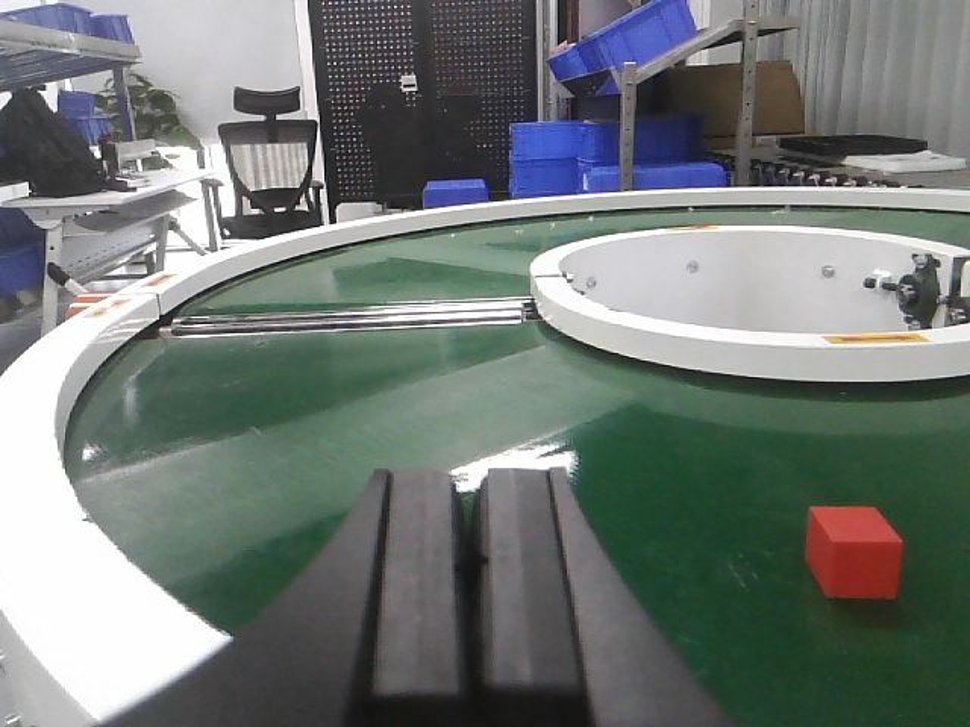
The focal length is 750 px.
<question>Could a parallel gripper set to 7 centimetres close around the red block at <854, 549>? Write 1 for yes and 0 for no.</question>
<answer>1</answer>
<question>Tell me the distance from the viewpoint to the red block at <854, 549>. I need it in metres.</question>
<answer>0.38 metres</answer>
